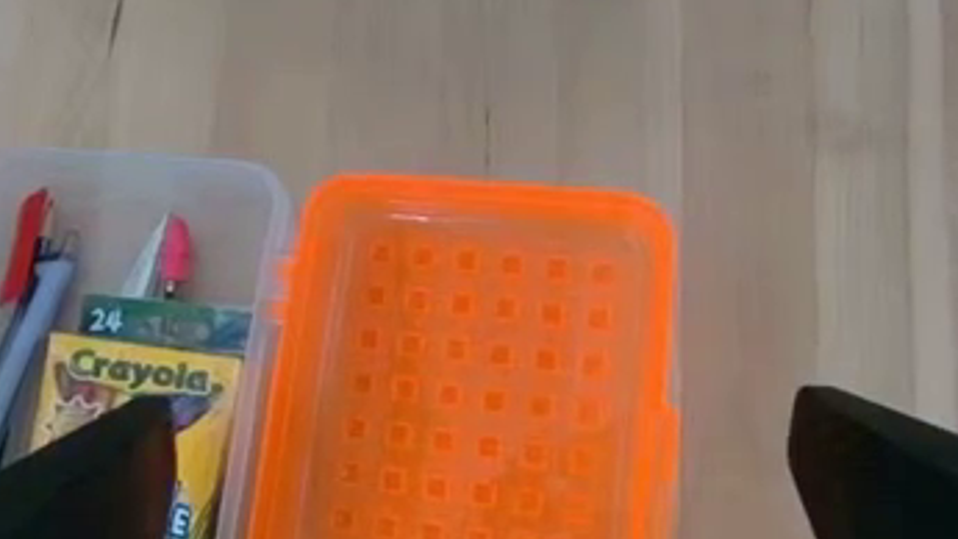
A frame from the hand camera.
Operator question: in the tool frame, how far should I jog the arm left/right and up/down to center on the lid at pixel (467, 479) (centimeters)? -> right by 1.1 centimeters, then down by 12.4 centimeters
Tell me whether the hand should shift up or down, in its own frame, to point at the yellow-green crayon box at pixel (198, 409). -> down
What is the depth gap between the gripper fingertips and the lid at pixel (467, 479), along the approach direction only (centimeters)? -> 19.3 centimeters
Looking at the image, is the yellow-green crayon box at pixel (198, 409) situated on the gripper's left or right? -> left
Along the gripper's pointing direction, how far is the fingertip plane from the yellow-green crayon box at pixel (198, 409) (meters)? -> 0.192 meters
